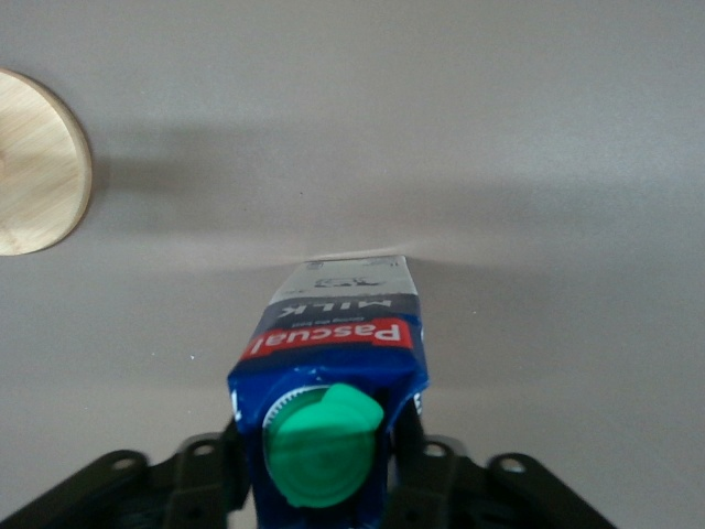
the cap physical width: 1.2 inches
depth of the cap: 4.7 inches
